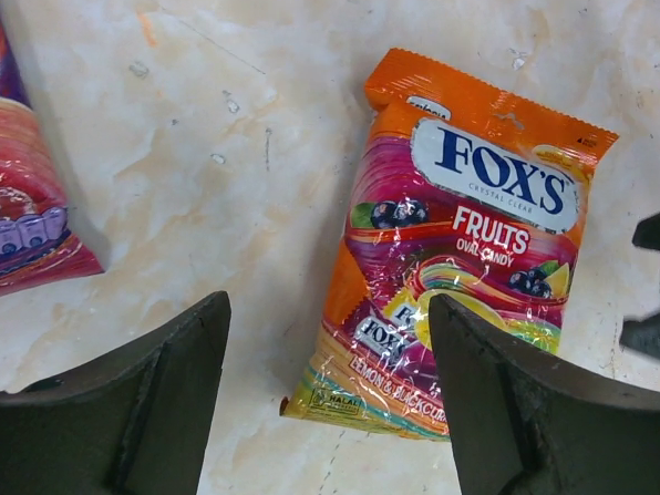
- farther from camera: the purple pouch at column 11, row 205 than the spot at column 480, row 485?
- Yes
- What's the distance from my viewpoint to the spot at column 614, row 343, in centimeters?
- 24.5 cm
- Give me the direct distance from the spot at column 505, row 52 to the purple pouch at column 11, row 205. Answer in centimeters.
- 23.6 cm
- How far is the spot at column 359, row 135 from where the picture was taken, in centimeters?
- 20.3 cm
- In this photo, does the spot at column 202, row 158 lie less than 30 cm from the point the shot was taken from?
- Yes
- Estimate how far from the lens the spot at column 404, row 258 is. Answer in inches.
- 7.0 in
